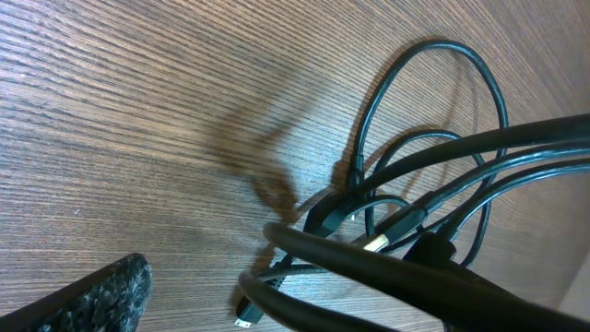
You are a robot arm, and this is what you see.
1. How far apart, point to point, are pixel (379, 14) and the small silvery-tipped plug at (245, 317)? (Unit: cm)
They're about 18.9 cm apart.
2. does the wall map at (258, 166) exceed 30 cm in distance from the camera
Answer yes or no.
The camera can't see the wall map from here.
